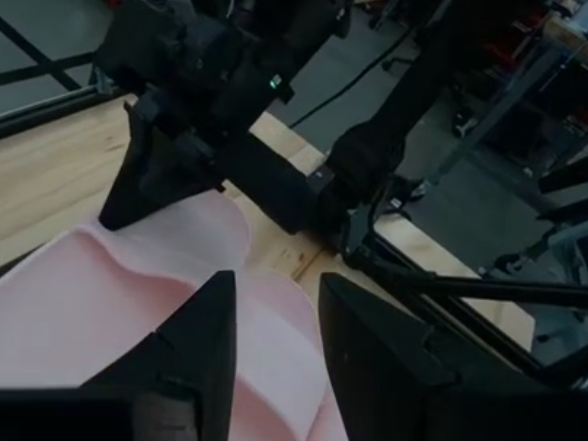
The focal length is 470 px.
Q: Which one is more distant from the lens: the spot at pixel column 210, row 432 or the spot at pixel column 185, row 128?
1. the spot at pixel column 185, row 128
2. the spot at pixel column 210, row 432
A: 1.
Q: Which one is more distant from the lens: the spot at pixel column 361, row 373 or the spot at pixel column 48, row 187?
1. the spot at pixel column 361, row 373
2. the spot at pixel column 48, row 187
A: 2.
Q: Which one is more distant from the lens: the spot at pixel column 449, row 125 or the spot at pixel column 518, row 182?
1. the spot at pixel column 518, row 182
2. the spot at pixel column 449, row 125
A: 2.
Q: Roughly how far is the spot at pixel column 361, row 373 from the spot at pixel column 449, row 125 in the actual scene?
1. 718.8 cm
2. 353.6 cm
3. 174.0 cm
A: 2.
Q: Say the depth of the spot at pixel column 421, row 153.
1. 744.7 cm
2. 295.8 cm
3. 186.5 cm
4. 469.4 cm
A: 2.
